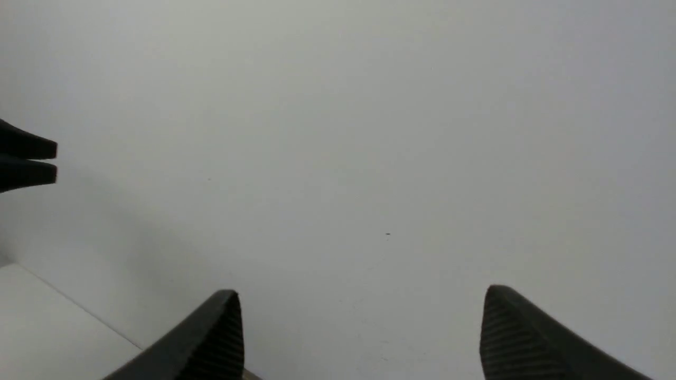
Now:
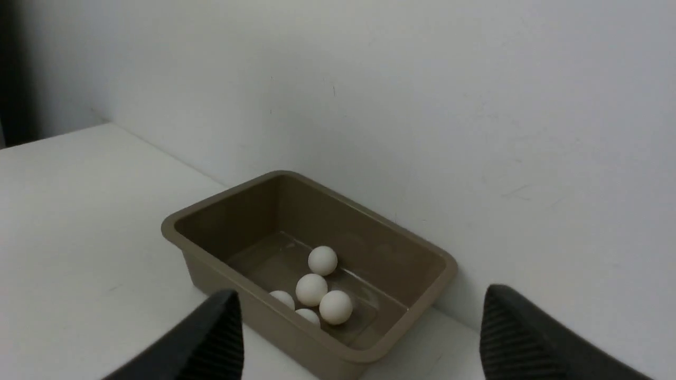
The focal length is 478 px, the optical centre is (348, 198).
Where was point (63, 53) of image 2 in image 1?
out of view
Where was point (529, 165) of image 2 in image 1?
[397, 363]
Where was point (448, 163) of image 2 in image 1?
[332, 350]
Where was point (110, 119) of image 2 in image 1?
[16, 261]
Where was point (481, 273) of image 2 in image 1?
out of view
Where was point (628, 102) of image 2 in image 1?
[468, 326]
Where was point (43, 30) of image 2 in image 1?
out of view
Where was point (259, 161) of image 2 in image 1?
[163, 321]
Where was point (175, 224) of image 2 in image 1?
out of view
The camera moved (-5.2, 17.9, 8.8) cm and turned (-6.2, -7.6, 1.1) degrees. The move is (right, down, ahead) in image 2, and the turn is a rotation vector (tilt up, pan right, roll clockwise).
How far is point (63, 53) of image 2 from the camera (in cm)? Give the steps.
Same point in image 1: out of view, so can't triangulate
Depth ≈ 95.7 cm
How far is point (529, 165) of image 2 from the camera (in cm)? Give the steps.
Same point in image 1: (397, 363)
Lens distortion: small
Corrected for the turn = (397, 363) rotated by (6.2, 7.6, -1.1) degrees = (463, 308)
Disparity in y = 308 - 165 = 143 px
Pixels from centre = 308 - 198 = 110 px
Depth = (focal length × move down - pixels from centre × move ahead) / disparity = (478 × 17.9 - 110 × 8.8) / 143 = (8556.2 - 968) / 143 = 7588.2 / 143 = 53.1 cm
